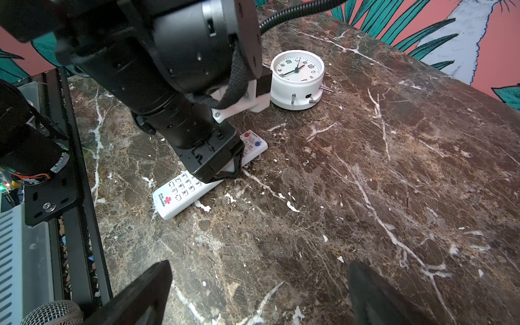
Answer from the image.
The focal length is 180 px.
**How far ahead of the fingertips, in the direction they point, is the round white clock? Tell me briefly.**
The round white clock is 34.5 centimeters ahead.

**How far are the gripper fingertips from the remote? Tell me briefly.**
20.5 centimeters, roughly.

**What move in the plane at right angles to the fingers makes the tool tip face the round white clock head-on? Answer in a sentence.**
Move the gripper 8.2 centimeters to the right and 9.5 centimeters up.

